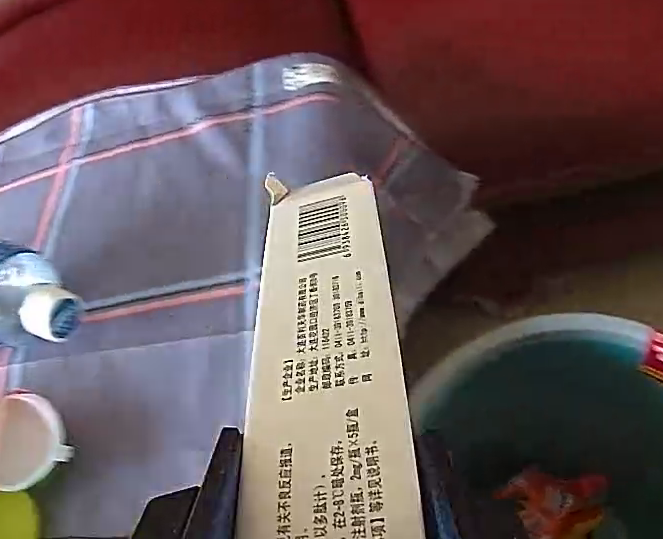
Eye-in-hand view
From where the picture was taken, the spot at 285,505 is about 10.1 centimeters away.
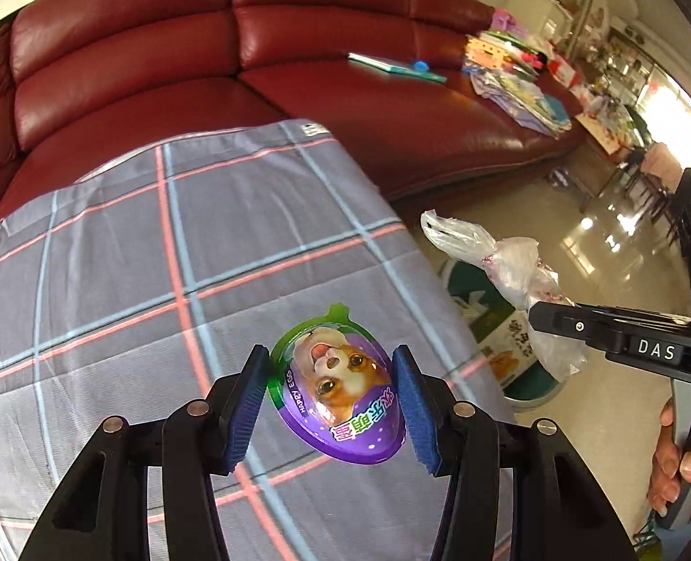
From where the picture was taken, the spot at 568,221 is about 131.2 centimeters away.
